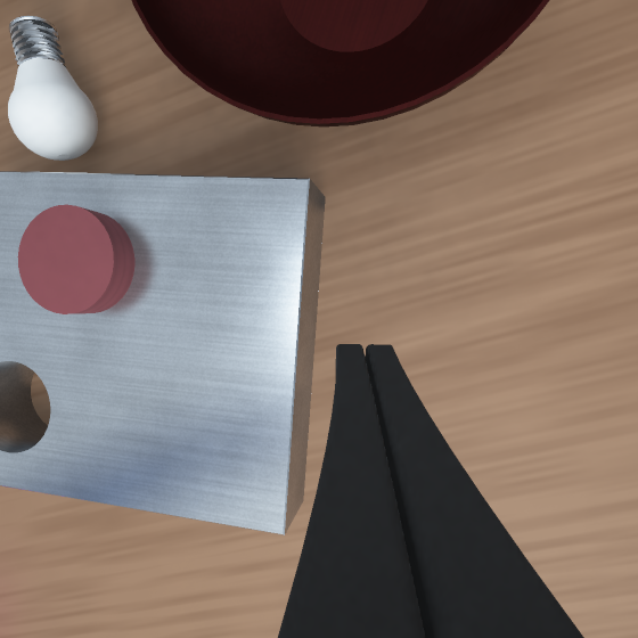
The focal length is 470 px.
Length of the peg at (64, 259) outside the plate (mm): 12
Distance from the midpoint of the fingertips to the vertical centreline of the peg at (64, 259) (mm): 105
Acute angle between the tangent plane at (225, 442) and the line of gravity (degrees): 90
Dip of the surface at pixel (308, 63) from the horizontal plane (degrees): 33
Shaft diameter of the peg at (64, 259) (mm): 36
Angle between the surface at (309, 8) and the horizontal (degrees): 0
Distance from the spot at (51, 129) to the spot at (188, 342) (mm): 94
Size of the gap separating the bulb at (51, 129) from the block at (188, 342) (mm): 8
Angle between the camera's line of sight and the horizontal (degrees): 79
